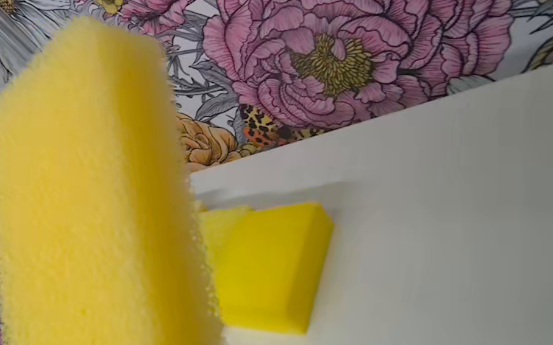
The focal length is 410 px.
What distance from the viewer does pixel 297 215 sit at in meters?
0.312

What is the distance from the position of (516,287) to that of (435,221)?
0.056 metres

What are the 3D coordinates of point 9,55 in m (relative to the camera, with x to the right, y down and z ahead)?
(-0.509, -0.216, 0.695)

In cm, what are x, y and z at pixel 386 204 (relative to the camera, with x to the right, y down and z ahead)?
(6.8, 2.1, 30.8)

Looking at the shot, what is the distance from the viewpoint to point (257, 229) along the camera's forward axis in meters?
0.329

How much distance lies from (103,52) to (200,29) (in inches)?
20.96

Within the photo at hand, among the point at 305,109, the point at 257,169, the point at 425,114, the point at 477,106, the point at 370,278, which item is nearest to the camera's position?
the point at 370,278

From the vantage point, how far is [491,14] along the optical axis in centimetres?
49.1

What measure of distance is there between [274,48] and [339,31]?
8.7cm

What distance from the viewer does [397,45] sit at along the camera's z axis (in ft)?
1.775

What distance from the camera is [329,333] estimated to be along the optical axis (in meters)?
0.264

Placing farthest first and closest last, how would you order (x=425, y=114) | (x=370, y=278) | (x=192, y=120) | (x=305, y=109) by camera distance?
(x=192, y=120), (x=305, y=109), (x=425, y=114), (x=370, y=278)

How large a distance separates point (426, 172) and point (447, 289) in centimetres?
8.4

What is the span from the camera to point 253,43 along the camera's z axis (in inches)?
23.32

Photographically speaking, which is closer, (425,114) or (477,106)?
(477,106)

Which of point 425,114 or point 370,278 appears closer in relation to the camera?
point 370,278

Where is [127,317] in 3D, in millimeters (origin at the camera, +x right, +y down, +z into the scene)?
(-34, 31, 86)

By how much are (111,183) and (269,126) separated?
618mm

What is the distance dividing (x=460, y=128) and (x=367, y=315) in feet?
0.443

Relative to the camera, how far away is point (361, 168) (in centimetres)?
34.4

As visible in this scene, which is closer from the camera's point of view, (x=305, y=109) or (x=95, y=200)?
(x=95, y=200)

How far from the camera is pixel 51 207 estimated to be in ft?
0.331

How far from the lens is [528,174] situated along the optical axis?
10.69 inches
